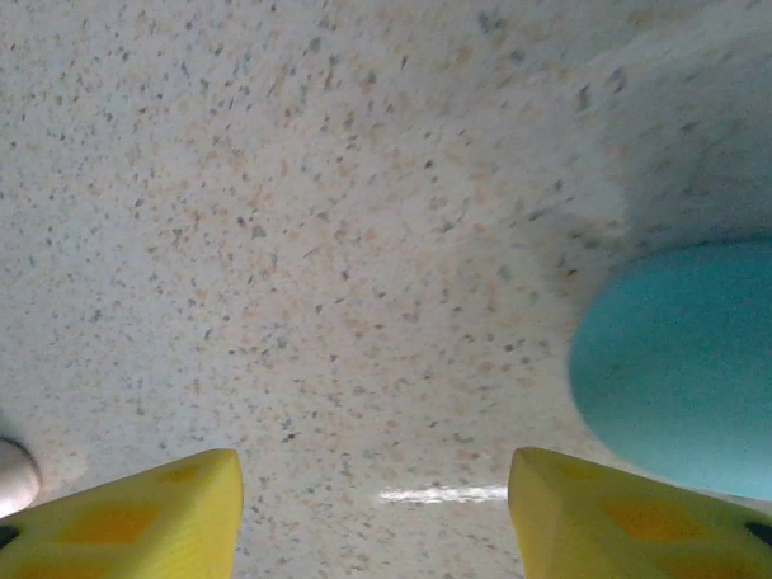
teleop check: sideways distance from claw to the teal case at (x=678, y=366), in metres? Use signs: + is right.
+0.051
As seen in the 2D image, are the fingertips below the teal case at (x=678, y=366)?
yes
